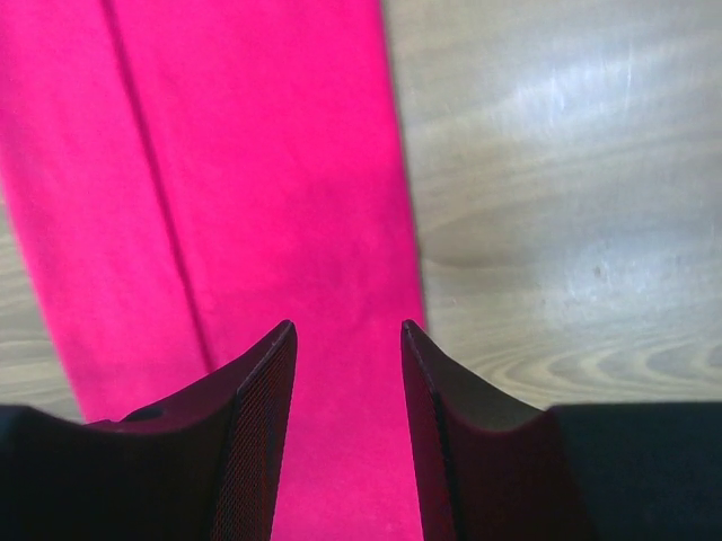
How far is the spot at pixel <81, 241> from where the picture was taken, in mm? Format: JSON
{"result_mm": 253}
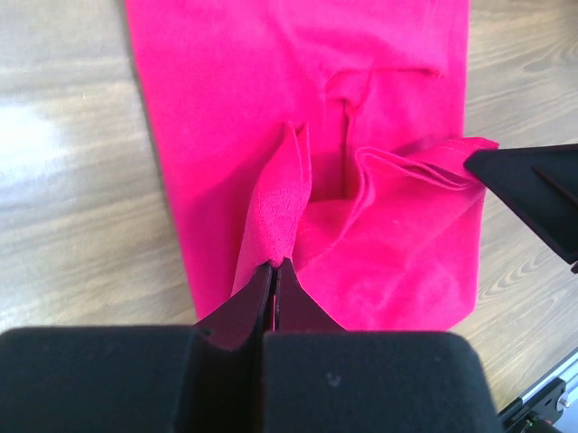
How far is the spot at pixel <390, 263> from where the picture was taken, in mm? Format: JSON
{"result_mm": 231}
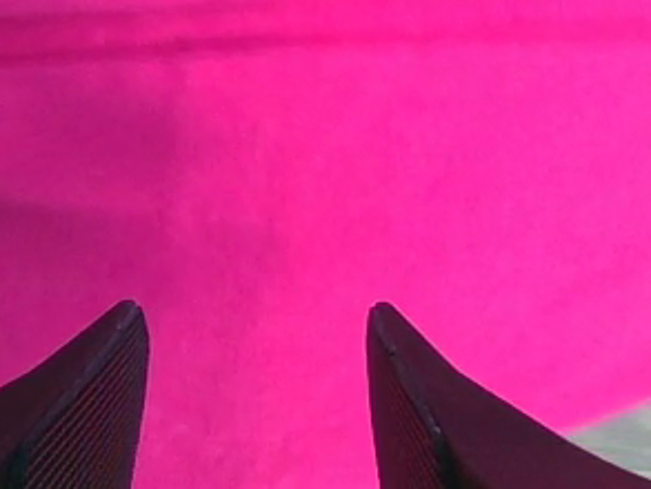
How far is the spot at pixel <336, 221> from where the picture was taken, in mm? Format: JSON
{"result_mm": 207}
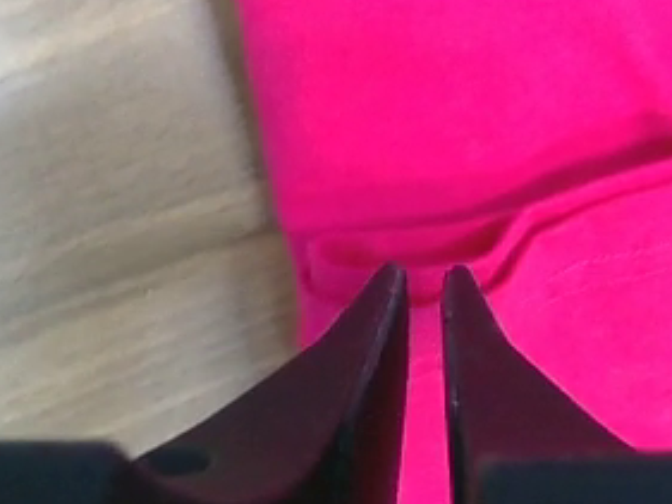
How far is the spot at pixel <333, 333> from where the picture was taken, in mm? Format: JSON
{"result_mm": 112}
